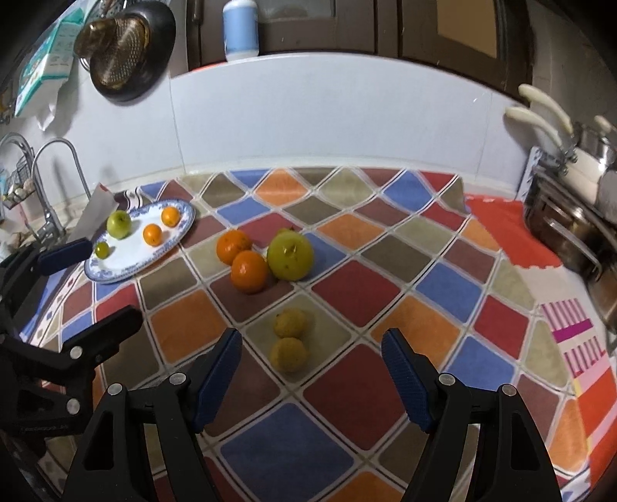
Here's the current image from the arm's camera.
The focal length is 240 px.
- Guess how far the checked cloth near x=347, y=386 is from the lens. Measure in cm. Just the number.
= 16.2
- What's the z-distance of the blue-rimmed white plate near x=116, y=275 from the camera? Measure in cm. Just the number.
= 23.5
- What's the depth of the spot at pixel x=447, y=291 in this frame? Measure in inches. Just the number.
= 9.0
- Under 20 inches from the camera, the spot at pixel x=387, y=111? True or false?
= true
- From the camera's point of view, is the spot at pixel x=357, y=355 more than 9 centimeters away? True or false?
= true
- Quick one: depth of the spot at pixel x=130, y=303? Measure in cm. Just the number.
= 21.7
